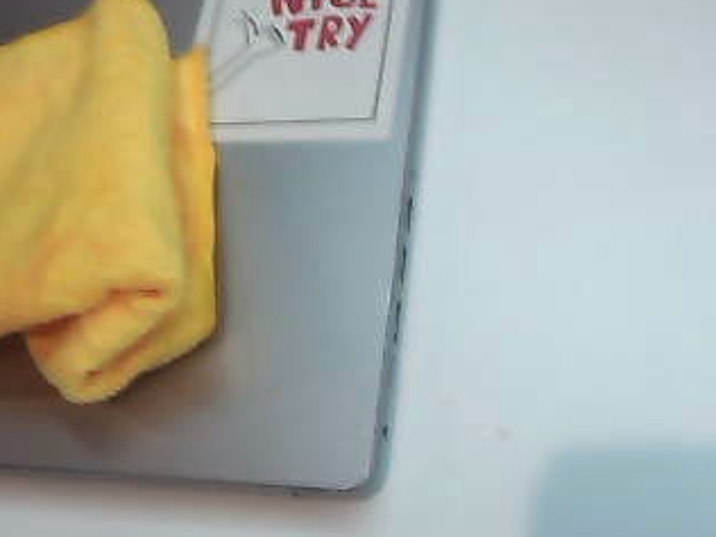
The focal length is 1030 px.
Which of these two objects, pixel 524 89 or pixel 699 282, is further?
pixel 524 89

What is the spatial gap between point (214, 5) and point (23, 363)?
0.169m

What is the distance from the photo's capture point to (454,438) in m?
0.350

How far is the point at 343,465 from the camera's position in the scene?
334 millimetres

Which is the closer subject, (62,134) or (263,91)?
(62,134)

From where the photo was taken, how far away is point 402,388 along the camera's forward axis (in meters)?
0.362

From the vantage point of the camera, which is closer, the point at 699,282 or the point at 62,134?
the point at 699,282

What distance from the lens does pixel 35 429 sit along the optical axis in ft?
1.210

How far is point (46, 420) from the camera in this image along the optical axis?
369 mm

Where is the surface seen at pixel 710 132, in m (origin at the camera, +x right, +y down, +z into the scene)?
(0.126, -0.049, 0.373)

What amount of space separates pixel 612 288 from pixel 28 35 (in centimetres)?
26.0

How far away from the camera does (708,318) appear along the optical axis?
1.132ft

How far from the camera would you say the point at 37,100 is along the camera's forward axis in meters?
0.403

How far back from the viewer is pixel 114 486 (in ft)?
1.231

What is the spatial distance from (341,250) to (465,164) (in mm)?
63

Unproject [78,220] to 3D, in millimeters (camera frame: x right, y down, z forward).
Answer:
(-92, -16, 336)

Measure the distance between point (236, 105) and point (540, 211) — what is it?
12.7 centimetres

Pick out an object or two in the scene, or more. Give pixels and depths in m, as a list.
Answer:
- laptop (275, 309): 0.365 m
- white sticker (307, 39): 0.413 m
- yellow rag (1, 220): 0.361 m
